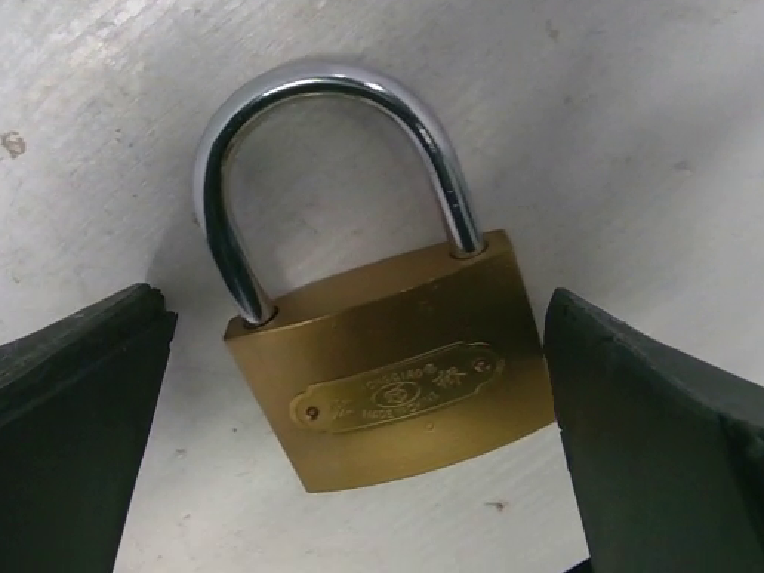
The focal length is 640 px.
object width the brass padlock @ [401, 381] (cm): 5.4
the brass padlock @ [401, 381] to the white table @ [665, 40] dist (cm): 9.2
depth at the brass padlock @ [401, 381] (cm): 14.4
